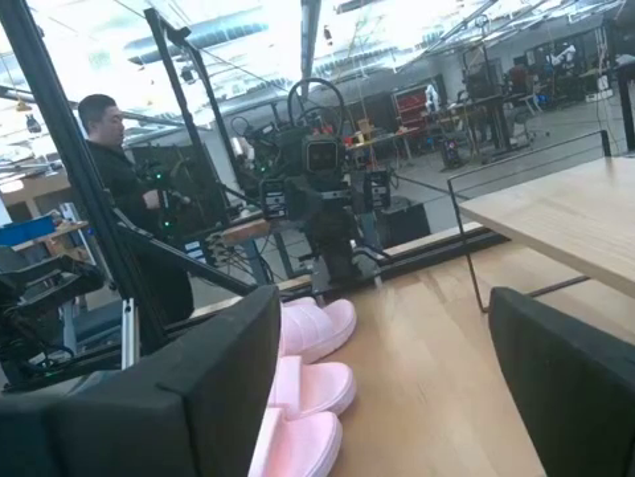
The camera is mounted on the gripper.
Question: How far does pixel (389, 35) lie from the point of view of this shot, in centimeters?
Answer: 453.6

Question: Pixel (582, 286) closer than pixel (193, 68)? True or false?
Answer: true

Question: Give an estimate of the distance between pixel (582, 286) and pixel (193, 68). [centimeters]
Answer: 346.8

